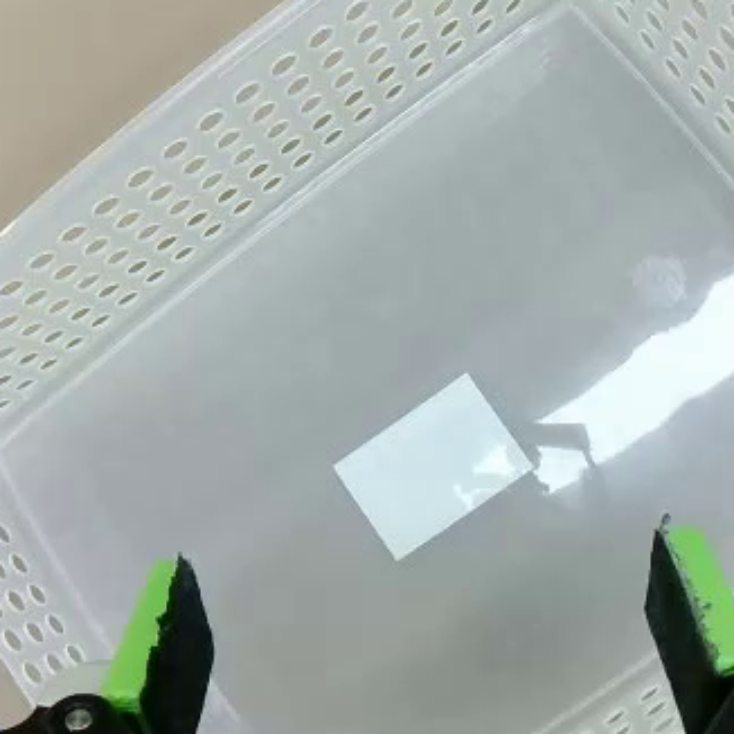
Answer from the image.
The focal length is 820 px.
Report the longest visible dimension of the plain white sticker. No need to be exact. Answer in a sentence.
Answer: The real-world length of the plain white sticker comes to approximately 0.05 metres.
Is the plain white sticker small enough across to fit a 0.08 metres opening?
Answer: yes
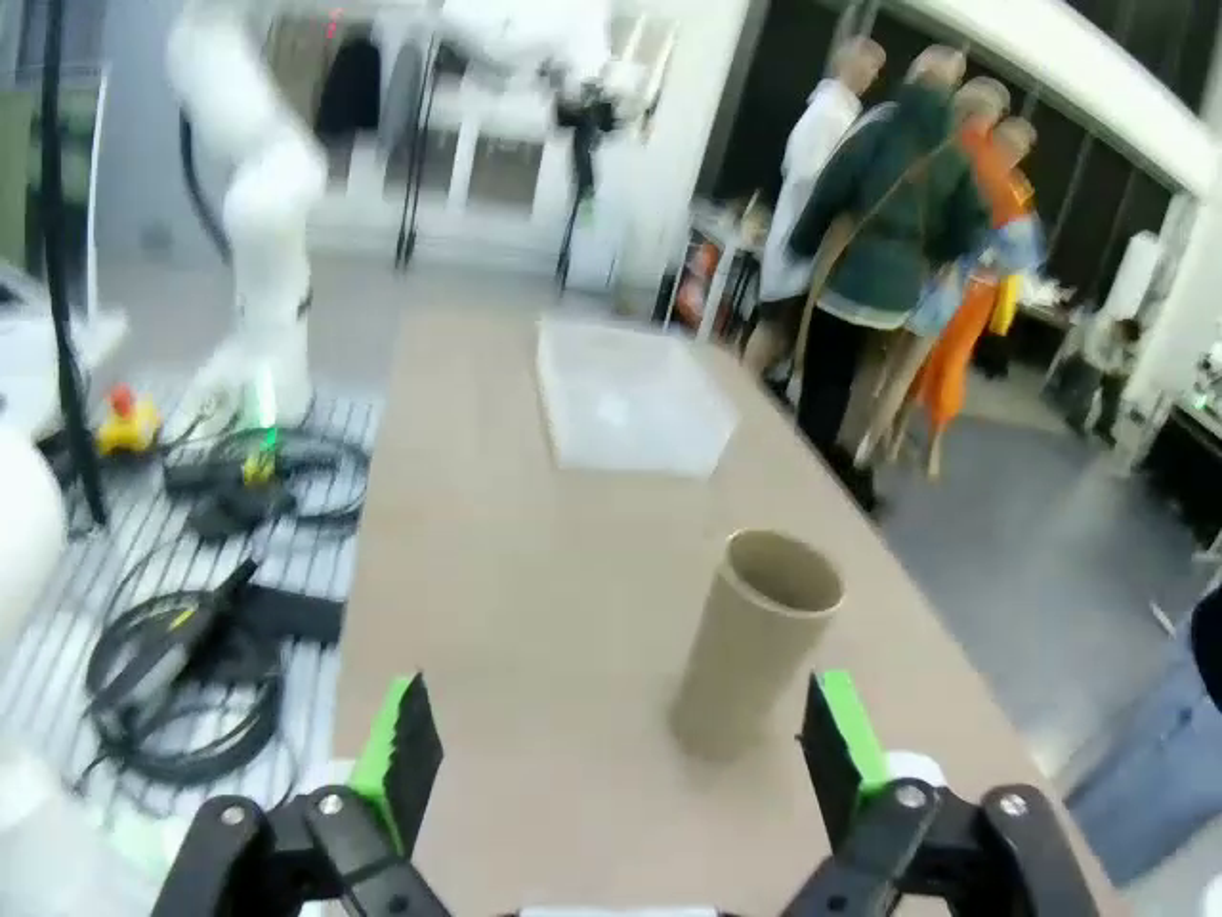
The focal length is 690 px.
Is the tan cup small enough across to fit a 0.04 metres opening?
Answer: no
